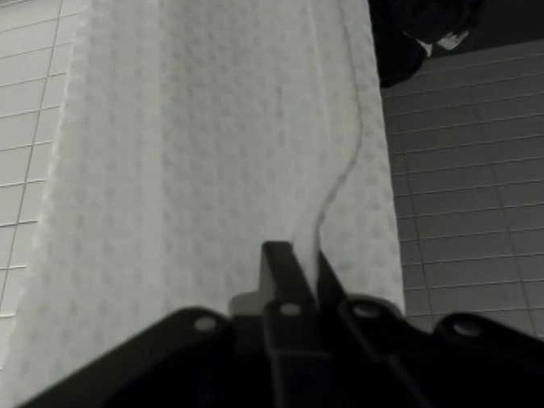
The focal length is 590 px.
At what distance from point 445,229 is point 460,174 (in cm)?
20.0

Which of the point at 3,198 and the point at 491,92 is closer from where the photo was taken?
the point at 3,198

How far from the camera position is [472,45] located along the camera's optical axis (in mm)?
2152

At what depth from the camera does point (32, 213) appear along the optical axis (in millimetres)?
905

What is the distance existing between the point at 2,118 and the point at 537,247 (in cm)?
145.1

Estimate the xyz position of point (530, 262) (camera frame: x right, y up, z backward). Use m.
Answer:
(0.700, -0.162, -1.750)

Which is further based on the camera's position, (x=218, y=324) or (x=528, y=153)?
(x=528, y=153)

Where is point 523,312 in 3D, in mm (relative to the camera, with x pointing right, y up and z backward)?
(656, -290, -1681)

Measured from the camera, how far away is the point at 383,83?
2174 millimetres

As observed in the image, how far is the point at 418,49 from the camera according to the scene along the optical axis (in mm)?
2063

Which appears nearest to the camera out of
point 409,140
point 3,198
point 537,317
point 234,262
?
point 234,262

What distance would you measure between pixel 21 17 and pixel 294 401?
1.24 meters

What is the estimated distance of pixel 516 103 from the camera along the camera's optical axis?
6.683 feet

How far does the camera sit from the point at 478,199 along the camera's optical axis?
1884 mm

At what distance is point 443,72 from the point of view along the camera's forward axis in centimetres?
215.3

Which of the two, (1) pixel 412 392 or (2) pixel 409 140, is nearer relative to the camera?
(1) pixel 412 392

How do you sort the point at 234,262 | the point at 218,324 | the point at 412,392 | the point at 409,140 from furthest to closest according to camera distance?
the point at 409,140 → the point at 234,262 → the point at 218,324 → the point at 412,392

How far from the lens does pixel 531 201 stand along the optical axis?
6.070ft

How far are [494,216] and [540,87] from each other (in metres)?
0.50

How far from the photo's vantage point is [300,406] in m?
0.09

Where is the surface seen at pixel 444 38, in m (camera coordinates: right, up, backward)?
(0.542, 0.528, -2.018)

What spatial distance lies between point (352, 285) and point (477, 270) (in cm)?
169.8

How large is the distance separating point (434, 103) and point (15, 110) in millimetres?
1473
